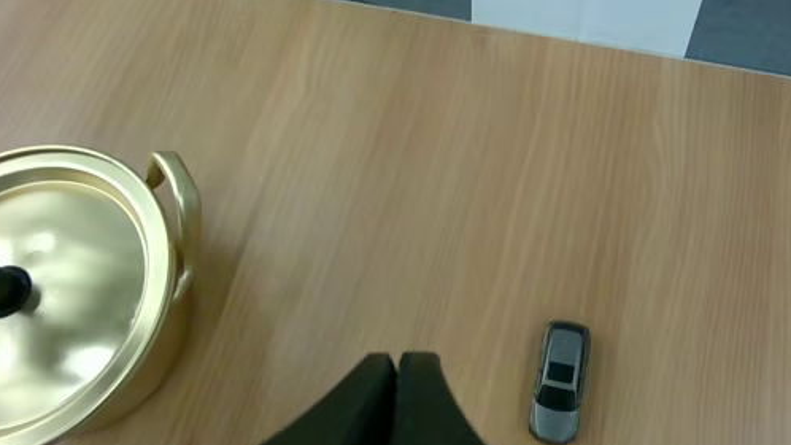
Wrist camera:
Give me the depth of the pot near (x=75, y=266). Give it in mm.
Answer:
About 323 mm.
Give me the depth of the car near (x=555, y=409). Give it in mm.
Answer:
About 330 mm.
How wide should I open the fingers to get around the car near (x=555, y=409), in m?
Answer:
About 0.025 m.
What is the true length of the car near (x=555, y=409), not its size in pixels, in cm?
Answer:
About 6.5 cm.
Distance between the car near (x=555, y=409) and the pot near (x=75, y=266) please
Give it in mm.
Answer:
About 266 mm.
